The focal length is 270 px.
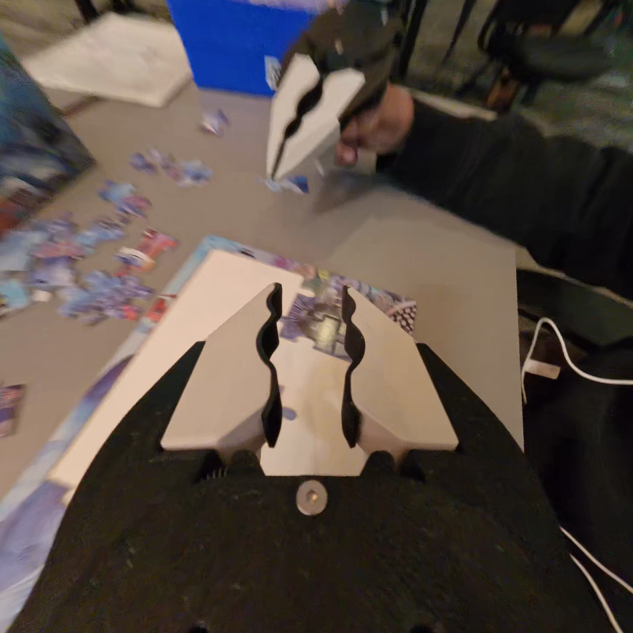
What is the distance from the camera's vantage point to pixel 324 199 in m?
0.32

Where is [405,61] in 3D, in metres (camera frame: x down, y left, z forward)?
(-1.744, -0.608, 1.818)

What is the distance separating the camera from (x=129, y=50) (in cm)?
45.6

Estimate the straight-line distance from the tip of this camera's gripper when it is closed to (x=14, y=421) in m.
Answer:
0.21

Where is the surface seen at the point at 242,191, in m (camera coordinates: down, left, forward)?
(-0.145, 0.085, 0.308)

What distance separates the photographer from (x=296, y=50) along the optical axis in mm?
220

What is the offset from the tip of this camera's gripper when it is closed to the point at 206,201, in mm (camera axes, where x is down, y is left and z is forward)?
(-112, 122, 141)

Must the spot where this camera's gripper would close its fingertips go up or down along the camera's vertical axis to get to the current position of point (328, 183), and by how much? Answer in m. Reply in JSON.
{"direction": "up", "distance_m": 0.151}

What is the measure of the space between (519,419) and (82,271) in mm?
384

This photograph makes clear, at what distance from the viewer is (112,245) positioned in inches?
9.90

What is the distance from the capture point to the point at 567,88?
232.3cm

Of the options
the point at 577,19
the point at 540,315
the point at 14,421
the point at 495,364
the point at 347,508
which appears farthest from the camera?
the point at 577,19

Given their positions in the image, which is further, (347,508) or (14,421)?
(14,421)

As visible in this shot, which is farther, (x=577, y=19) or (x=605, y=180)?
(x=577, y=19)

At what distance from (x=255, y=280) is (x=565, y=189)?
1.066 feet

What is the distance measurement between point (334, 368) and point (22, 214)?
32.8 cm

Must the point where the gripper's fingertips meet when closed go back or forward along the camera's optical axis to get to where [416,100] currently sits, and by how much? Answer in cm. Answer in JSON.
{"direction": "forward", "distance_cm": 12.8}

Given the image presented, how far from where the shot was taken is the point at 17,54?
1.81 meters

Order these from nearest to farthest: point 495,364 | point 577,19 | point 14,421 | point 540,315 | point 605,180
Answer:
point 14,421
point 495,364
point 605,180
point 540,315
point 577,19

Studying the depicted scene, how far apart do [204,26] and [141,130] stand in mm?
162

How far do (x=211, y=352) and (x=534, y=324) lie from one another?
1.296ft

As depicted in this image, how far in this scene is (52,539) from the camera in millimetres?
147

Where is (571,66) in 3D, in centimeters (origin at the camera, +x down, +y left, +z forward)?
(-121.5, -124.2, 129.2)

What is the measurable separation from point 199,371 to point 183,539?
0.04 metres

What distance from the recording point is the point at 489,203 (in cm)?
29.6

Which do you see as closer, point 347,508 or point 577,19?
point 347,508

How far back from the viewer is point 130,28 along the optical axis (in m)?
0.50
